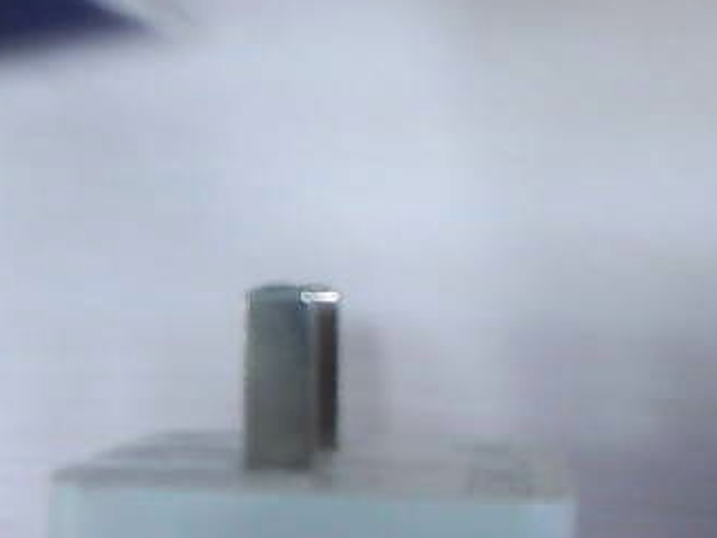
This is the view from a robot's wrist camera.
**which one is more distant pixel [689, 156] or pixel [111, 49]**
pixel [111, 49]

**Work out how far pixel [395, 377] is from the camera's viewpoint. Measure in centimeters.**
12.4 cm

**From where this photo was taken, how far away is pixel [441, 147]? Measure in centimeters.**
12.1 cm

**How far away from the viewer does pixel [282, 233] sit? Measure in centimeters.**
12.8 cm

